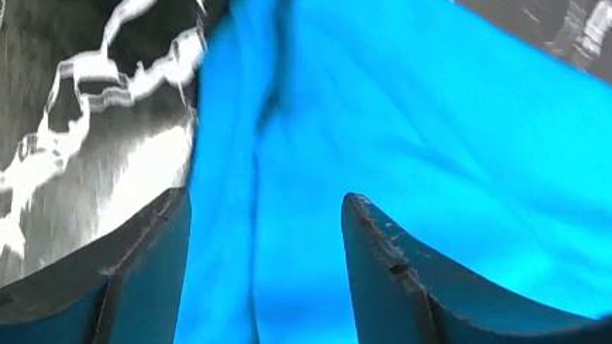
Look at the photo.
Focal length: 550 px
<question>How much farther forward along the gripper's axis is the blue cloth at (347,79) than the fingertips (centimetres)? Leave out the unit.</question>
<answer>8.4</answer>
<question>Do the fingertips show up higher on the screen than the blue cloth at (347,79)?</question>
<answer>no</answer>
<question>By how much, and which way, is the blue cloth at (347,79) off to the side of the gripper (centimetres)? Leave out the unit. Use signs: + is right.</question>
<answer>+3.2</answer>
